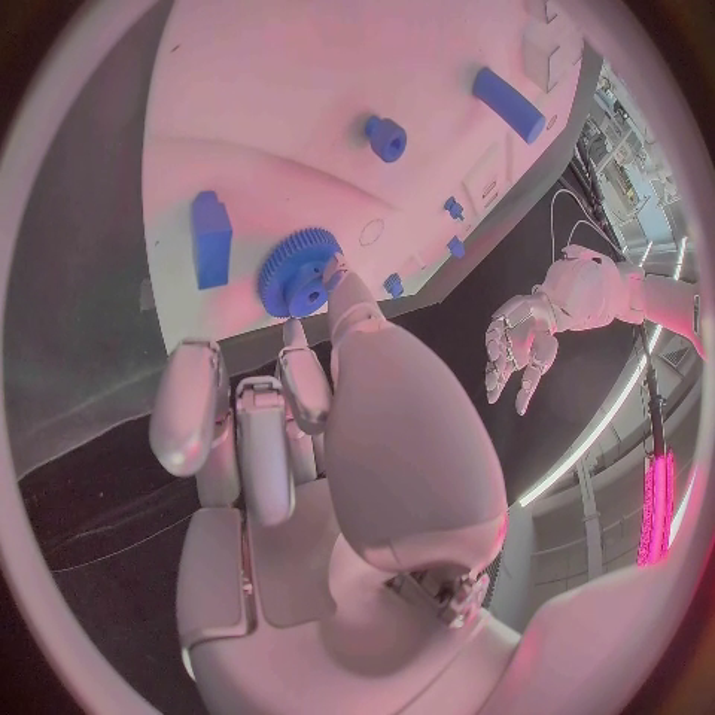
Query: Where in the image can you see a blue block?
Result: (210, 240)
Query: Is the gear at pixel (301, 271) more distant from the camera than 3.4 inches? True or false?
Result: True.
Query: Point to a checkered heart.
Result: Not in view.
